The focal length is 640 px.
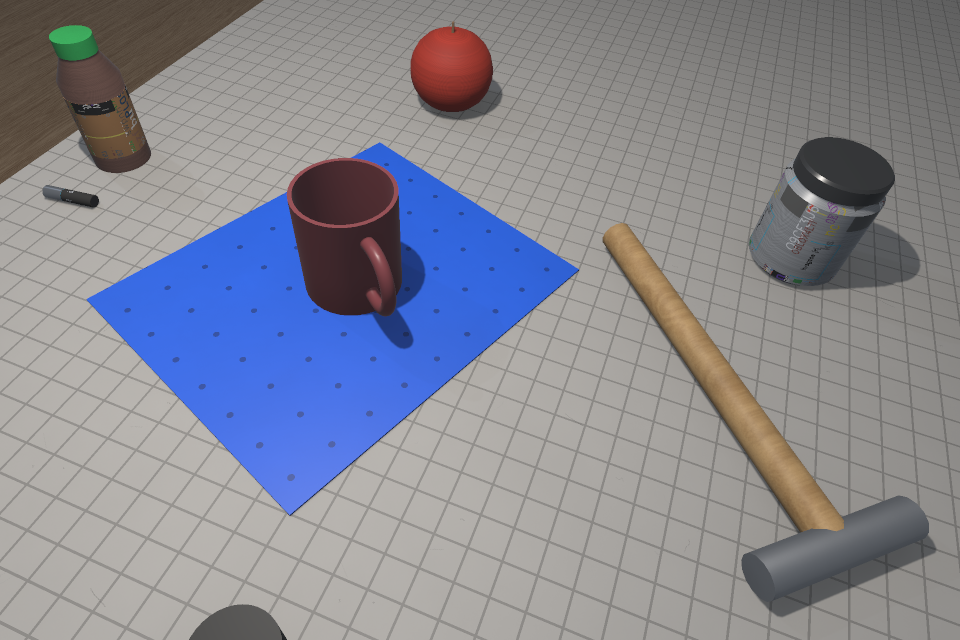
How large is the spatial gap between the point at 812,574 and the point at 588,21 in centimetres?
69.3

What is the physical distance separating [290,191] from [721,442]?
0.333m

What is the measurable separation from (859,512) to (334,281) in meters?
0.362

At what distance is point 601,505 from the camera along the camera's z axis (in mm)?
395

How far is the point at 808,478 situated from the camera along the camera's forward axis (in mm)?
388

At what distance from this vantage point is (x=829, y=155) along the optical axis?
47.9cm

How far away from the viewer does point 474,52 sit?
0.610m

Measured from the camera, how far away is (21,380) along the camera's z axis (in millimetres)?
426

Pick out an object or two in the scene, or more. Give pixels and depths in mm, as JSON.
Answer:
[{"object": "jar", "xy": [820, 210], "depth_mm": 470}, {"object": "hammer", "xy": [769, 453], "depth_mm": 400}]

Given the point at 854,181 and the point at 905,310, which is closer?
the point at 854,181

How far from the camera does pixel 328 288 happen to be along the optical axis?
0.458 metres

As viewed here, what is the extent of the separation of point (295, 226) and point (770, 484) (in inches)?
13.65

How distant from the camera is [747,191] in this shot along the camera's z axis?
0.608 metres

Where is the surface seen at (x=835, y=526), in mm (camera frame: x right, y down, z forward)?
(204, 118, 369)

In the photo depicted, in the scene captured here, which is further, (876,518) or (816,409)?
(816,409)

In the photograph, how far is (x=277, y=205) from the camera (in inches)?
21.69

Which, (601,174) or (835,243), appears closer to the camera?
(835,243)

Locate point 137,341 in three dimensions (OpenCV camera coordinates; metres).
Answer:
(-0.239, 0.015, 0.450)
